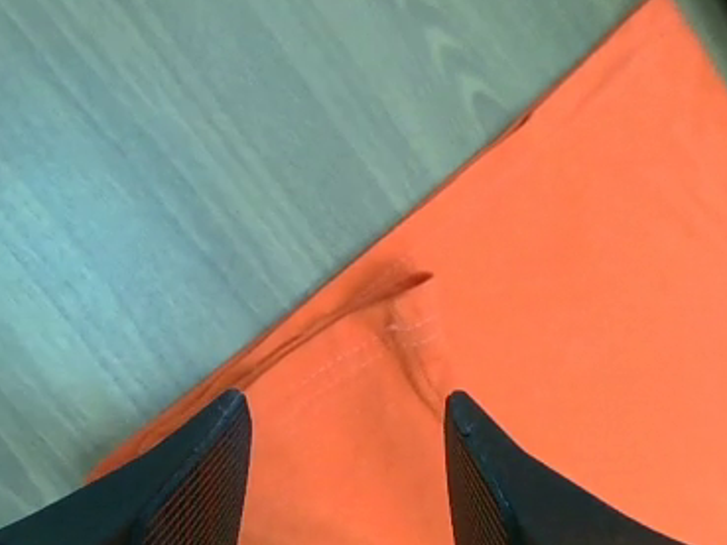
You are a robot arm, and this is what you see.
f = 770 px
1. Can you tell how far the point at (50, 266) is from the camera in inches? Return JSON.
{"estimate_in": 9.2}
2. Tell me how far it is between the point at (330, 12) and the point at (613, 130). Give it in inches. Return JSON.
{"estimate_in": 5.2}
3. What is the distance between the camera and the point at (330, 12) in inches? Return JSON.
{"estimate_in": 11.1}
